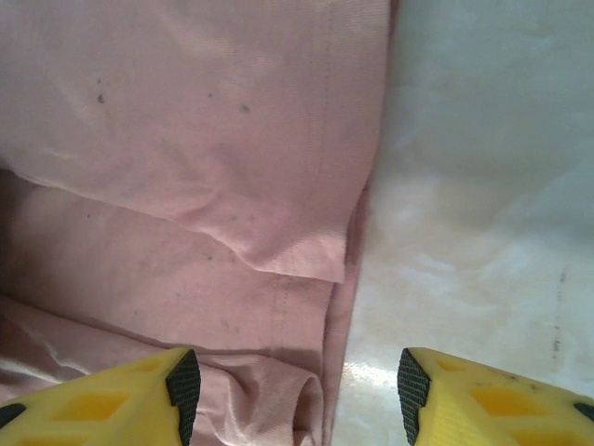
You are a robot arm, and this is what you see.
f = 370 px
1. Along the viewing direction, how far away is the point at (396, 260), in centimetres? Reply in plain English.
The point at (396, 260) appears at a camera distance of 14.0 cm.
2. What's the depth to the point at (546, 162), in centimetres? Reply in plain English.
From the viewpoint of this photo, the point at (546, 162) is 11.6 cm away.
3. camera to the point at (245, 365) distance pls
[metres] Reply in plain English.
The distance from the camera to the point at (245, 365) is 0.172 m.
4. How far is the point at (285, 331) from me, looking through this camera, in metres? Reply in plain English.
The point at (285, 331) sits 0.162 m from the camera.
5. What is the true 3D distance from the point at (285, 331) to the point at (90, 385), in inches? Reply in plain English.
The distance of the point at (285, 331) from the point at (90, 385) is about 3.9 in.
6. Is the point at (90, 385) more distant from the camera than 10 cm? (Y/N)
N.
